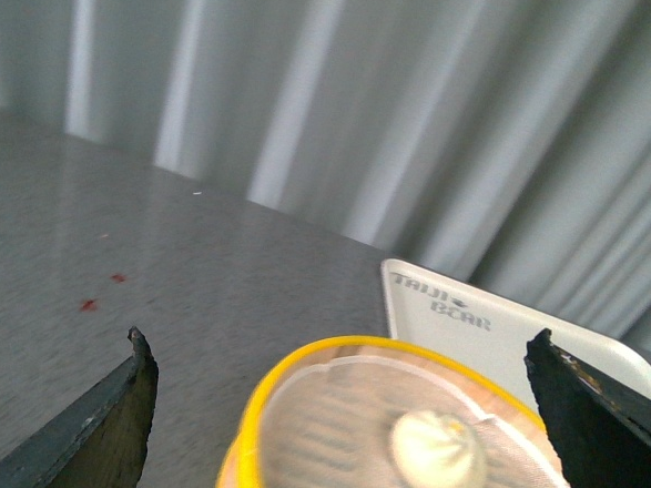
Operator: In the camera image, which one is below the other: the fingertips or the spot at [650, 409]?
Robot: The spot at [650, 409].
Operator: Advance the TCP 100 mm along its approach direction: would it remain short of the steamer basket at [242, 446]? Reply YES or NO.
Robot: NO.
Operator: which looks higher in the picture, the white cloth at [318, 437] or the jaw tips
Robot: The jaw tips.
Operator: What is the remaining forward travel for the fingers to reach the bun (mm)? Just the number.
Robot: 86
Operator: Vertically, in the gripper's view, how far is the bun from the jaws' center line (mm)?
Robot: 152 down
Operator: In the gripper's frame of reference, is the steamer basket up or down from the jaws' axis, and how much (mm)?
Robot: 106 down
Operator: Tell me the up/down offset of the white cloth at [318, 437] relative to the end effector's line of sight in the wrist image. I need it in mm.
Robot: 158 down
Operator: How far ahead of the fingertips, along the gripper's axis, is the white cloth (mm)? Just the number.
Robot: 104
